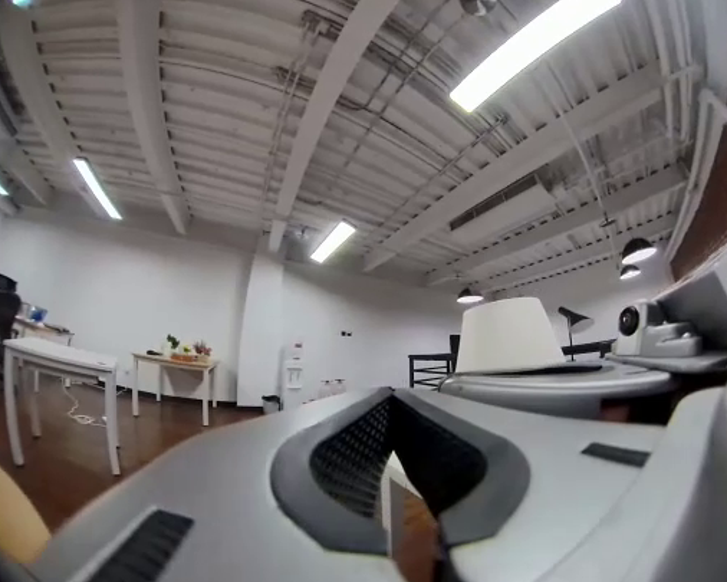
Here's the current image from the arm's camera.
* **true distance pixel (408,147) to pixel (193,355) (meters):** 3.23
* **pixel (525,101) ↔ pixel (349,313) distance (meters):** 3.61
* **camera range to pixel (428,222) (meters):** 2.56
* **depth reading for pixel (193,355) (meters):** 2.17
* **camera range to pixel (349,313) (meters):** 3.74
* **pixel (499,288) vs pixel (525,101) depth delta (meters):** 3.42
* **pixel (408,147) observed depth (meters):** 1.74
